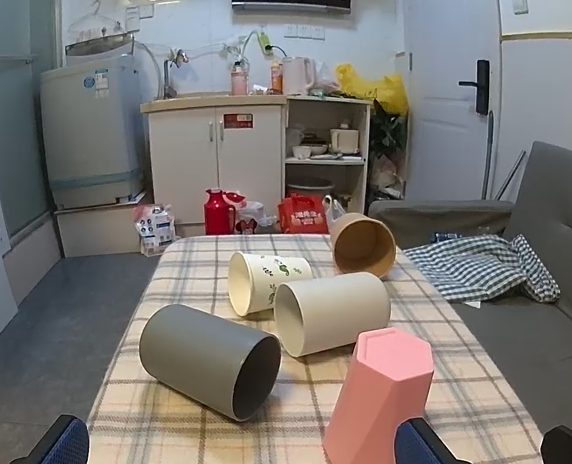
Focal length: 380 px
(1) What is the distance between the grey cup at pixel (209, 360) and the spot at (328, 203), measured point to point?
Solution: 1.81 meters
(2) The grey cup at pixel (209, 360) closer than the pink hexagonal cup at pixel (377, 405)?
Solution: nope
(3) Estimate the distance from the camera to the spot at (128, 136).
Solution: 1.80 meters
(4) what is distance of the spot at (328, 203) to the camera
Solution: 2.02 meters
